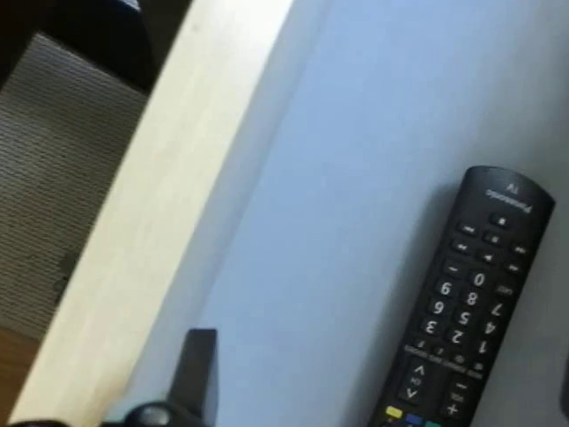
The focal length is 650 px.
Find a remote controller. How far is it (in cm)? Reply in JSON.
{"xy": [449, 327], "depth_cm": 33.0}
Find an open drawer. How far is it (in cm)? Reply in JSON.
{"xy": [158, 186], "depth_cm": 16.6}
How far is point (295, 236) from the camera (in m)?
0.354
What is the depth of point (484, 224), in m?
0.332
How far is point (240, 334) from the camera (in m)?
0.352
